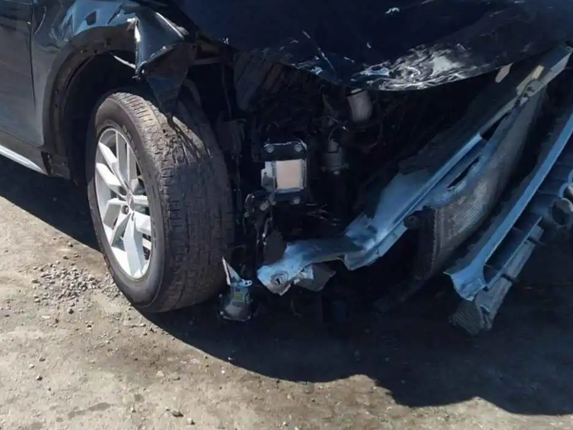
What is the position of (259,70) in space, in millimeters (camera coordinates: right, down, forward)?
(-93, -502, 3007)

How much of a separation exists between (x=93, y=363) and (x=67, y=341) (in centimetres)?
20

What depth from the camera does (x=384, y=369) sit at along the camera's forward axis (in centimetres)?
327

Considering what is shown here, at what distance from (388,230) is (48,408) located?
1.32 m

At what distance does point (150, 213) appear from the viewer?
3.18 meters

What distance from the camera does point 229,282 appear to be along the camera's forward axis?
314 centimetres

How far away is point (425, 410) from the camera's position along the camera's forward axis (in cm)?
307

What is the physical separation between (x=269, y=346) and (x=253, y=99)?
97 cm

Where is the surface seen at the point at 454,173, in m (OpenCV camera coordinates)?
(0.58, -0.15, 3.11)

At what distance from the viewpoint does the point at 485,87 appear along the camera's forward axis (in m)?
3.25

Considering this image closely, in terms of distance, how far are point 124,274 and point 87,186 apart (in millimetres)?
420

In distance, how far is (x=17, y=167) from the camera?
5136mm

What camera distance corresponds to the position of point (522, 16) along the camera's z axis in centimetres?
312

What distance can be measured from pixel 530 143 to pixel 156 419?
72.4 inches

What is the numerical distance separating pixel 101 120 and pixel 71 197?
1.44 m

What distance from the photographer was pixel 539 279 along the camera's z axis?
390 centimetres

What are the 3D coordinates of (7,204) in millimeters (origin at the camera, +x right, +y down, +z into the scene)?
(-1522, -56, 4619)

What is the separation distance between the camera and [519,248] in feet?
10.8
